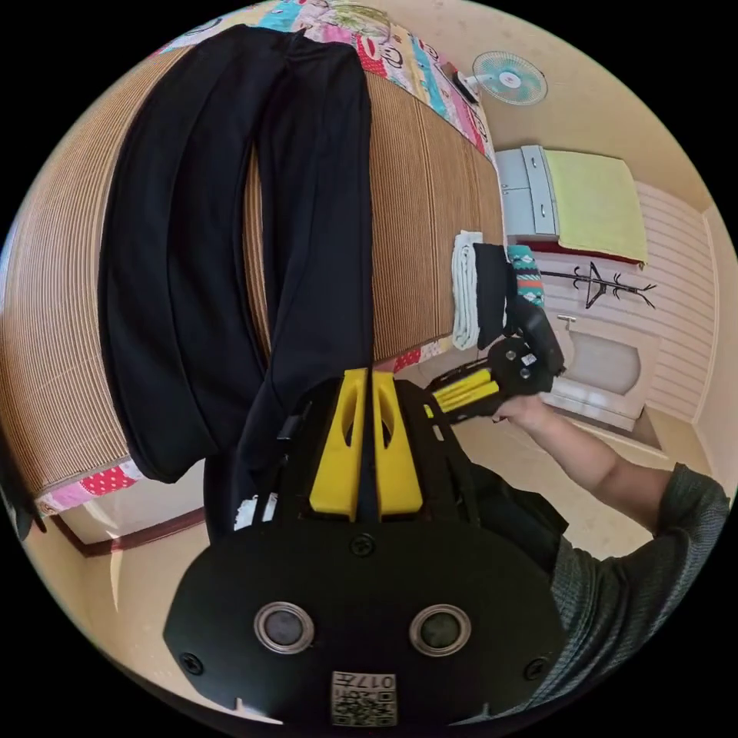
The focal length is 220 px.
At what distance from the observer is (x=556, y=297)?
4.628 ft

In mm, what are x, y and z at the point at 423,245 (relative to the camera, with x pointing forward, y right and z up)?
(413, 110, 283)

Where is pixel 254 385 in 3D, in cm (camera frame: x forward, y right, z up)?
(23.3, -14.1, -1.1)

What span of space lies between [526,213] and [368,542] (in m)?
1.98

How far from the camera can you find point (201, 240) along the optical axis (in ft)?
0.52

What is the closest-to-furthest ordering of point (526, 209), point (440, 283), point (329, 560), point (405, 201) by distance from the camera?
1. point (329, 560)
2. point (405, 201)
3. point (440, 283)
4. point (526, 209)

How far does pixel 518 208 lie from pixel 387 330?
173.4cm

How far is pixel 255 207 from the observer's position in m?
0.19

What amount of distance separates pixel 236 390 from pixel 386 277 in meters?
0.30

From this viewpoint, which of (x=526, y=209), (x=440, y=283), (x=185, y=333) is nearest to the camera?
(x=185, y=333)

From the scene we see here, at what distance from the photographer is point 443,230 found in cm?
44.6

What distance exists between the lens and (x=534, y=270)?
1.744ft

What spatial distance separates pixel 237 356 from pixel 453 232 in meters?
0.58

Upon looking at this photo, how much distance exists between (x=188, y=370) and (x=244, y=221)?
184 millimetres

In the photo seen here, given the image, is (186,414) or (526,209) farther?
(526,209)

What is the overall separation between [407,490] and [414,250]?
45.2cm

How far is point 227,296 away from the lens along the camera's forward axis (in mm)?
194

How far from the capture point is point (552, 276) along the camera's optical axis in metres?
1.35

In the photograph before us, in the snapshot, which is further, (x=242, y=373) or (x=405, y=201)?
(x=405, y=201)

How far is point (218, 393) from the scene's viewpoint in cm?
20.7

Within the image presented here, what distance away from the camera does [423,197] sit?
376 mm

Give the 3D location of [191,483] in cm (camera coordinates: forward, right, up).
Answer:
(60.3, -71.4, -42.0)

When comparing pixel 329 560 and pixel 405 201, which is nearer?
pixel 329 560
